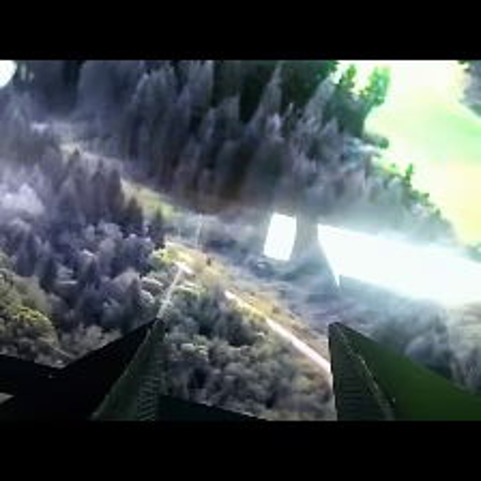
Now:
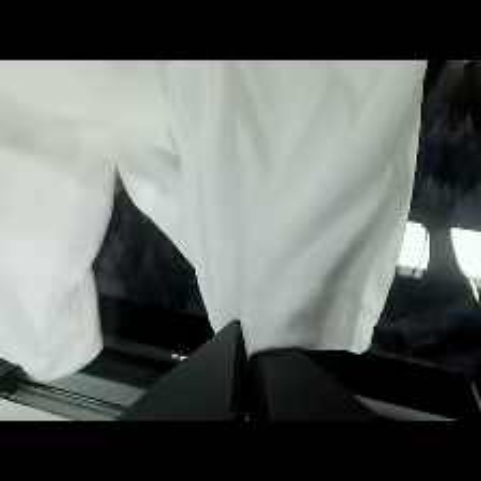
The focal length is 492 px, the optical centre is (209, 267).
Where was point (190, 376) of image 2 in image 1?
on the gripper
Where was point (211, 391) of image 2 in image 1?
on the gripper
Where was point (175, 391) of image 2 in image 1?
on the gripper
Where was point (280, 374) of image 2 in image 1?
on the gripper
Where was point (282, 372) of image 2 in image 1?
on the gripper
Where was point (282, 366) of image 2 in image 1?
on the gripper
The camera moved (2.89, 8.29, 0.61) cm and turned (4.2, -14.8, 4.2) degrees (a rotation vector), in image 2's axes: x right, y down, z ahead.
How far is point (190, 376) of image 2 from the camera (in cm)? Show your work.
Match in image 1: it moves with the camera, so can't triangulate
Depth by eye ≈ 12.3 cm
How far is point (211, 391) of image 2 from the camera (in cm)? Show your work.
Match in image 1: it moves with the camera, so can't triangulate
Depth by eye ≈ 11.3 cm
